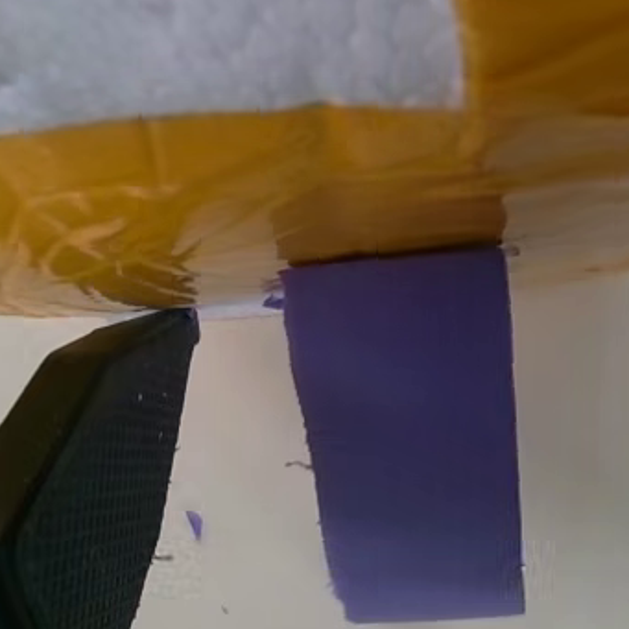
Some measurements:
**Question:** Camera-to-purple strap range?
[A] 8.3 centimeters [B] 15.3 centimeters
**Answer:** A

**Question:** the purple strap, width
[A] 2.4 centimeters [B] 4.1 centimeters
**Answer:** A

